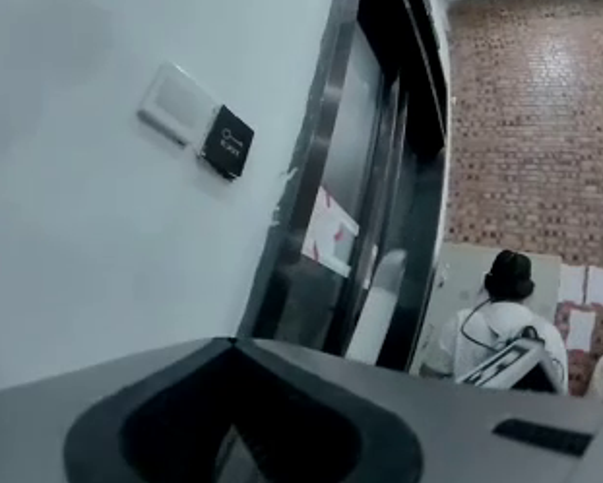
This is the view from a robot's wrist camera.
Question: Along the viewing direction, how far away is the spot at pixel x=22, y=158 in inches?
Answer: It's 7.5in away.

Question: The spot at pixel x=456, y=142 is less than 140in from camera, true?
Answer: Yes.

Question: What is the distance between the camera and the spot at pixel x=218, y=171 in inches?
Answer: Close to 16.2in.

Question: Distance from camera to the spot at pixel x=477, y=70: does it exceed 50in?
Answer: Yes.

